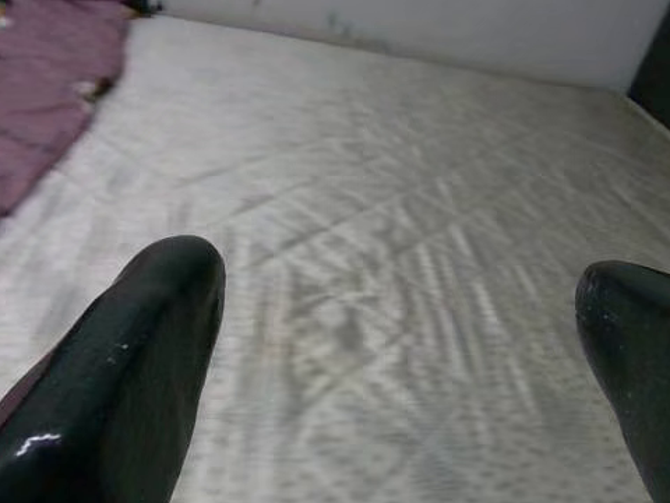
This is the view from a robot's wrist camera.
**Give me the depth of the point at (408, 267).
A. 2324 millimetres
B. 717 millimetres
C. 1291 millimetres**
B.

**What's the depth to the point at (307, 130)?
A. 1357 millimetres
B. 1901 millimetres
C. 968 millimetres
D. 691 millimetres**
C.

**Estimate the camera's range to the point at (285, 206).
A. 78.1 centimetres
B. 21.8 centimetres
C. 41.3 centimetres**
A.

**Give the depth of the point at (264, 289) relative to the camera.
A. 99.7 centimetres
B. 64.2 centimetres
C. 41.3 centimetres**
B.

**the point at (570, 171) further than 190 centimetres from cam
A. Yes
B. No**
B.

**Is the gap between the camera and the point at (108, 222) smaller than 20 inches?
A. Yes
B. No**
B.

